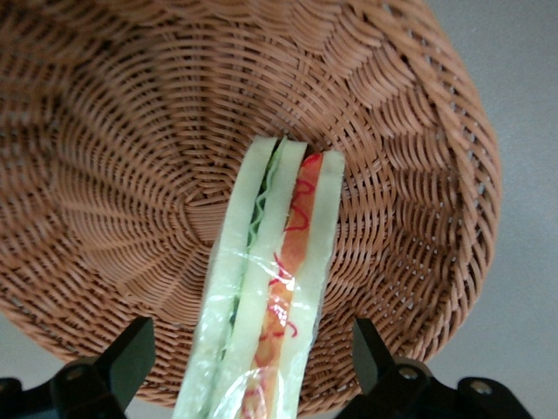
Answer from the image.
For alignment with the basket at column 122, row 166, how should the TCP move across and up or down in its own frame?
8.2 centimeters to the left, 7.4 centimeters up
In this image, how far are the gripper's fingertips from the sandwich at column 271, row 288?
2.7 centimeters
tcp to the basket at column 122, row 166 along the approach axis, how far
5.0 centimeters
